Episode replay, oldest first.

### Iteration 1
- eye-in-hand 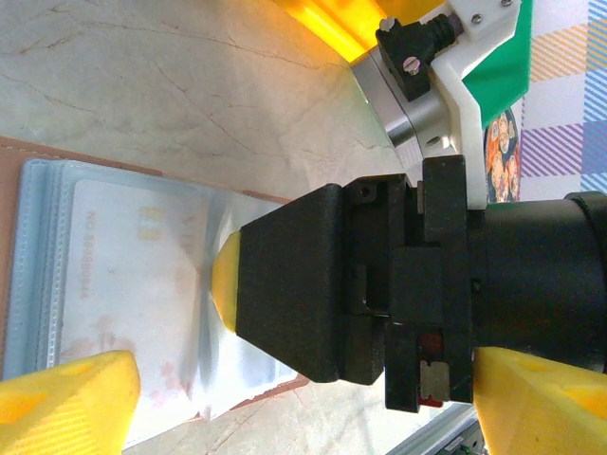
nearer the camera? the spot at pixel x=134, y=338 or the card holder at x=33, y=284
card holder at x=33, y=284
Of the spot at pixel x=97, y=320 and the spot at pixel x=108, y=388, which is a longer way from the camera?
spot at pixel x=97, y=320
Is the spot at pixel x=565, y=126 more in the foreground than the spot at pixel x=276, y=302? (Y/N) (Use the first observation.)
N
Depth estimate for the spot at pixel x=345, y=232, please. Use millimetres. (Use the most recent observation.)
119

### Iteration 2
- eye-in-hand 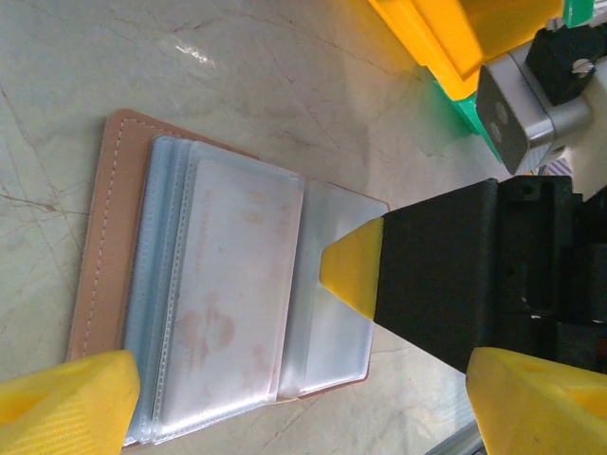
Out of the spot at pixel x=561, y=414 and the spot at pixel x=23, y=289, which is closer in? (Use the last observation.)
spot at pixel x=561, y=414

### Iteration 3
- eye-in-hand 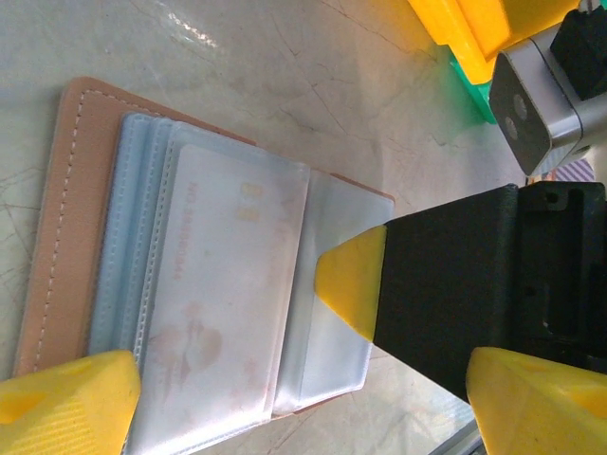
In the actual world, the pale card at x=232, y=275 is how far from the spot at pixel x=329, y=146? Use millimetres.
80
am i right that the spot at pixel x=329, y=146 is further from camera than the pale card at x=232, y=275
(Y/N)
Y
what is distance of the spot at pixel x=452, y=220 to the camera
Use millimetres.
102
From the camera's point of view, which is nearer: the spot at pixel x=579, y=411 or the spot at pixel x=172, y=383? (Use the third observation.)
spot at pixel x=579, y=411
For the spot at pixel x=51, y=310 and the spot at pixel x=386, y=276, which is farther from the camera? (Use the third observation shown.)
spot at pixel x=386, y=276

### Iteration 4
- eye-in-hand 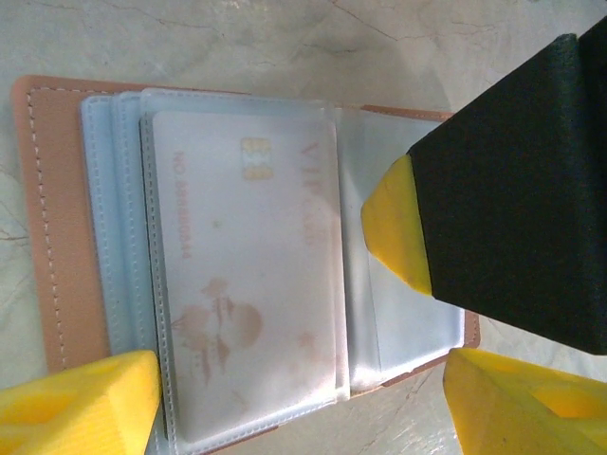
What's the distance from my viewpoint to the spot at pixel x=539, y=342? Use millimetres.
201
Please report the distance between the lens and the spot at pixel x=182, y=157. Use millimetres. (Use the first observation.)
157
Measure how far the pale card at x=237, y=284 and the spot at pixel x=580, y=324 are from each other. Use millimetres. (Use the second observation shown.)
102
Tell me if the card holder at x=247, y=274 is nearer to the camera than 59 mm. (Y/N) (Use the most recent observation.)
N
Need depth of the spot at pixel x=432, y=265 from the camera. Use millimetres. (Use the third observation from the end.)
114
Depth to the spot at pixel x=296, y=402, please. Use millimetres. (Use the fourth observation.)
111
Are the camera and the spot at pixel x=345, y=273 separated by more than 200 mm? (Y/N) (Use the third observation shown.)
N
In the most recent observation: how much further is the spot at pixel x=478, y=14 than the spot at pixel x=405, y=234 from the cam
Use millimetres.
79
